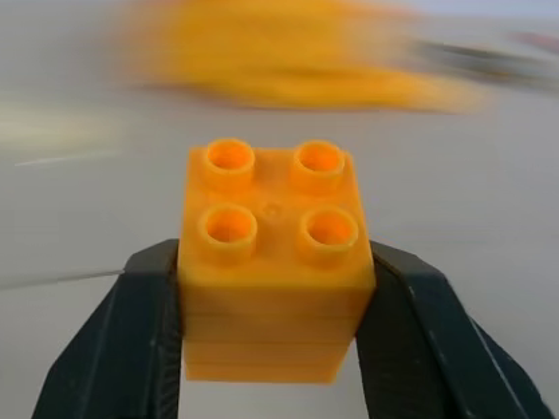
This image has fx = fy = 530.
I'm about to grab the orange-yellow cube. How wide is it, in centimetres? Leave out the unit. 3.1
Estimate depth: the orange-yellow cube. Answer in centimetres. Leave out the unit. 8.4
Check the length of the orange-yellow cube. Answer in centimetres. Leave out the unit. 4.5
